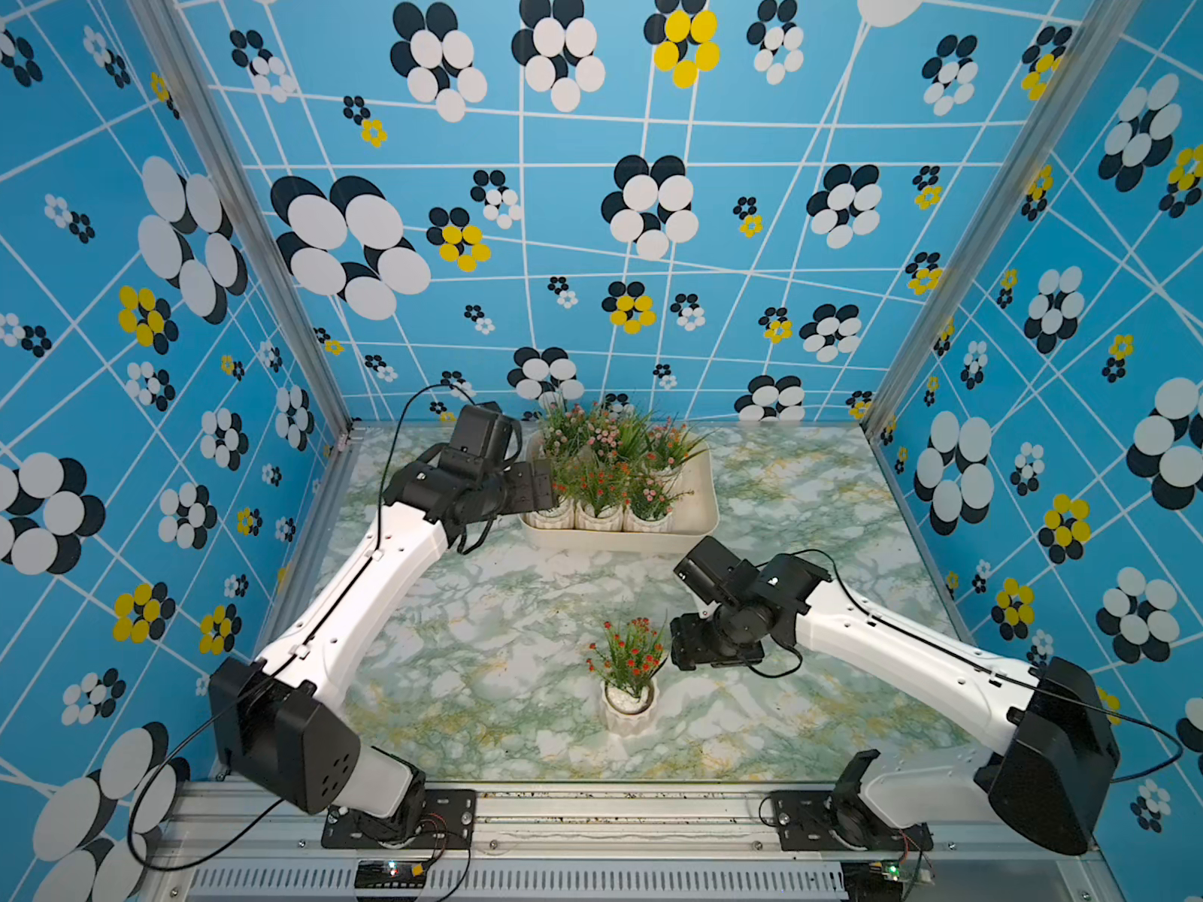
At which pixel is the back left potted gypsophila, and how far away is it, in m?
(568, 433), 1.028 m
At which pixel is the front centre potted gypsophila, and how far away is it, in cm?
(628, 661), 73.8 cm
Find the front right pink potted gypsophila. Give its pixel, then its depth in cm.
(621, 439), 99.8 cm
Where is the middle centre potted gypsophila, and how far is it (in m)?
(650, 492), 0.932 m
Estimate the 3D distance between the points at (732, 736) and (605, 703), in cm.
20.9
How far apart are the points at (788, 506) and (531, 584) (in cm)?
52.9
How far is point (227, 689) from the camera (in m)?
0.41
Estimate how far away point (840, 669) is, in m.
0.89
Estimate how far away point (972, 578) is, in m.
0.96
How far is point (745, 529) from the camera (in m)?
1.06
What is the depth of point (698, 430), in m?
1.23
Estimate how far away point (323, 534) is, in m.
1.08
